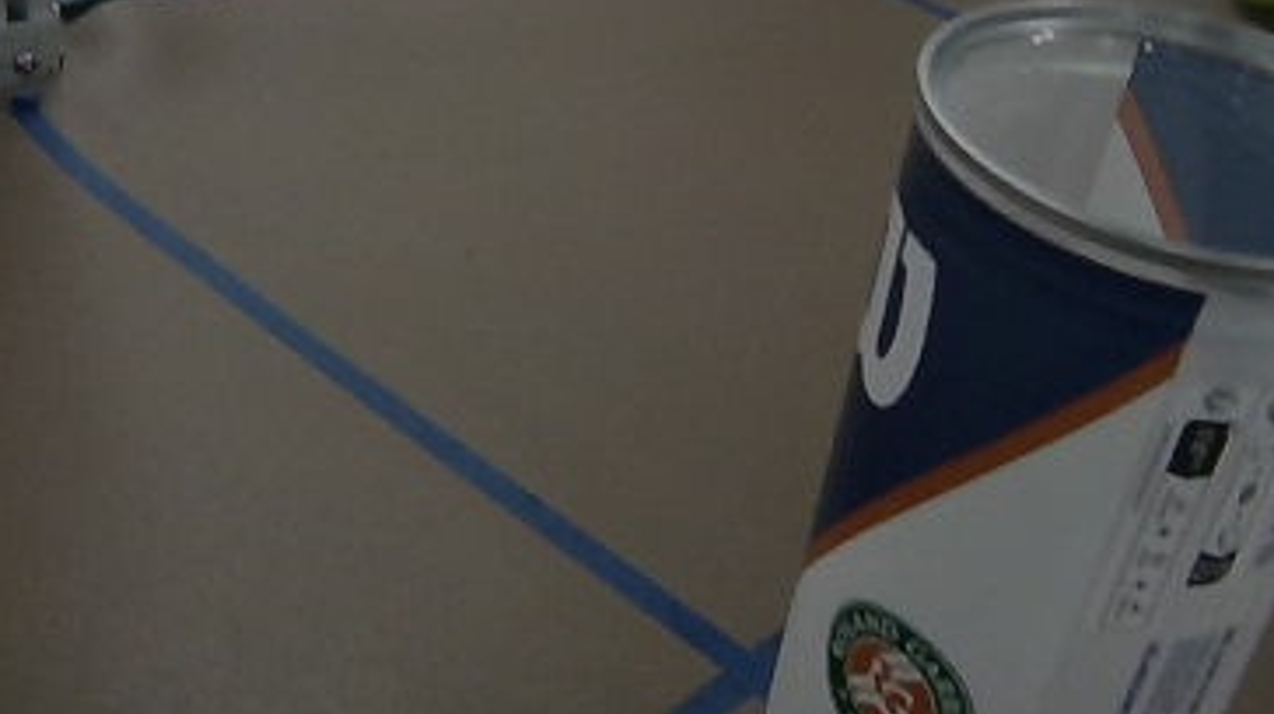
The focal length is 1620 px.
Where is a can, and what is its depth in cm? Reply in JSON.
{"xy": [1065, 267], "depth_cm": 20.2}
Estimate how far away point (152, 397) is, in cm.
47.0
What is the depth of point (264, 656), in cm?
39.6
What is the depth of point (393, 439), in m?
0.47
